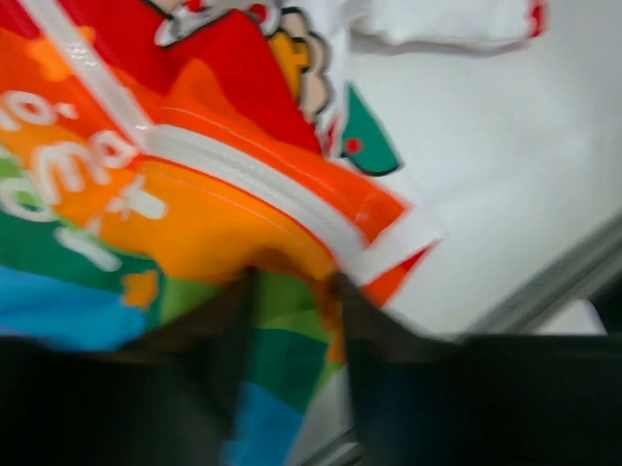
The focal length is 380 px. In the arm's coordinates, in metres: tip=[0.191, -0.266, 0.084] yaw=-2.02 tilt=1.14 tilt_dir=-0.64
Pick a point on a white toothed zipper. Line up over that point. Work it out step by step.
White toothed zipper: at (126, 120)
Where the gripper would land: (254, 291)
Error right in the image ~ -0.073 m
Error up in the image ~ 0.084 m
Image right, in the arm's axes = (cos(yaw), sin(yaw)) = (cos(-2.02), sin(-2.02)) = (-0.434, -0.901)
Image up, in the arm's axes = (-sin(yaw), cos(yaw)) = (0.901, -0.434)
Move = error right * image right + error up * image up = -0.073 * (-0.434, -0.901) + 0.084 * (0.901, -0.434) = (0.107, 0.029) m
New position = tip + move = (0.191, -0.266) + (0.107, 0.029) = (0.298, -0.237) m
Distance to move = sqrt(0.107**2 + 0.029**2) = 0.111 m
Lined up already (within 0.02 m)? 0.111 >= 0.02, so no
